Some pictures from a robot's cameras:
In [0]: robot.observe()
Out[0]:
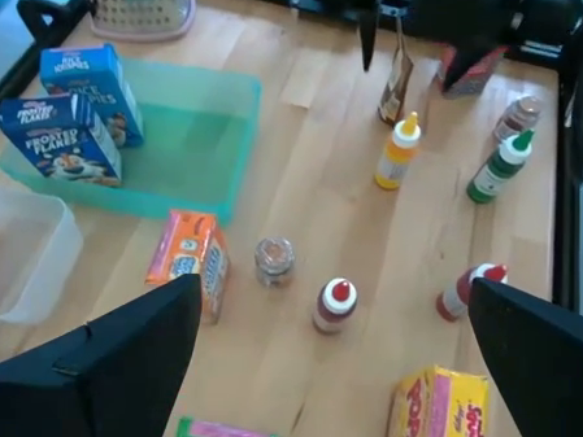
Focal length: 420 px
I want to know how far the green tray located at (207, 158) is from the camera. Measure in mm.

532 mm

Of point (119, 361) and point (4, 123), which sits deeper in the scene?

Point (4, 123)

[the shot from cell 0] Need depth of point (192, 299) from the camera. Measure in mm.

101 mm

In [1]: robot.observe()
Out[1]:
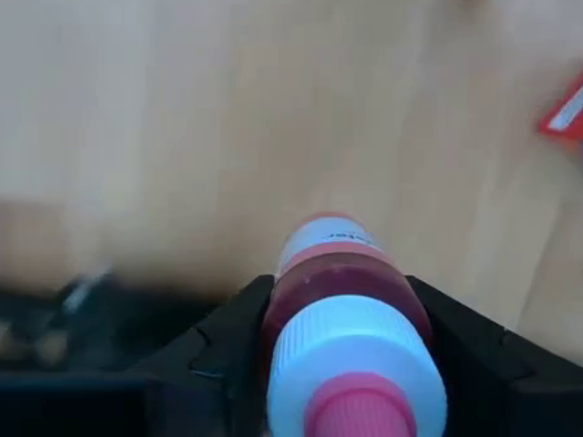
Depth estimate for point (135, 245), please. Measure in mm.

253 mm

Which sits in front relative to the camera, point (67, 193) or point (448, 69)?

Point (448, 69)

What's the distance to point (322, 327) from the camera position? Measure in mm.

61 mm

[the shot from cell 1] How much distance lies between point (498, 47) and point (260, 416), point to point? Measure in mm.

206 mm

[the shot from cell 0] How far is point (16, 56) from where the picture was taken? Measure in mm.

1732 mm

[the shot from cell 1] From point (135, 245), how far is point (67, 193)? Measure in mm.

49 mm

